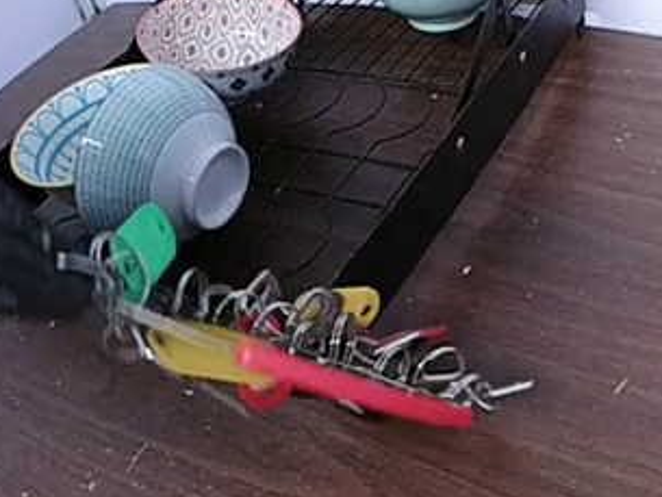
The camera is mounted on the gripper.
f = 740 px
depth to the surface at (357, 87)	52.0 centimeters.
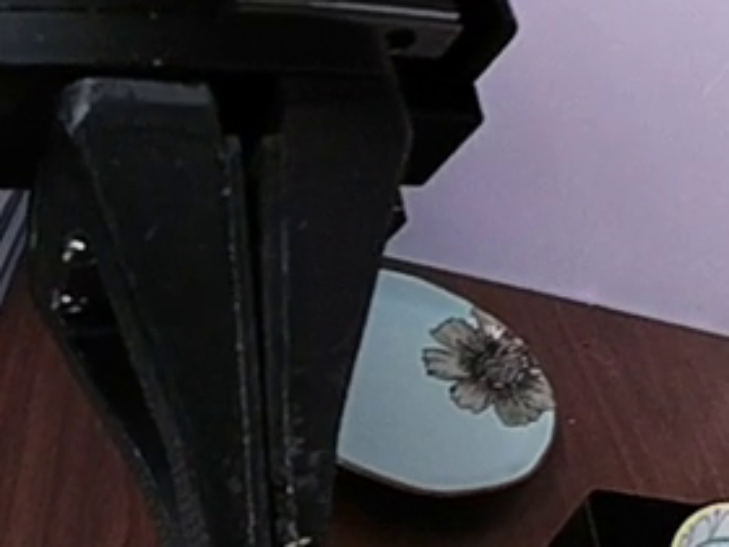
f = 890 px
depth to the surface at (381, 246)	11.7 centimeters.
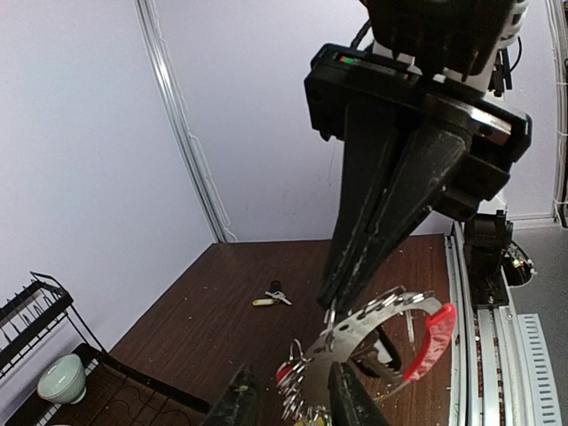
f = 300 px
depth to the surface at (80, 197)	56.2 centimeters.
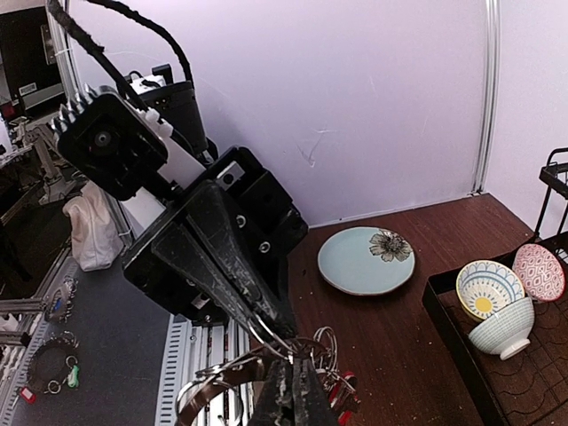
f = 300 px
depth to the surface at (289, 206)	18.0 centimeters.
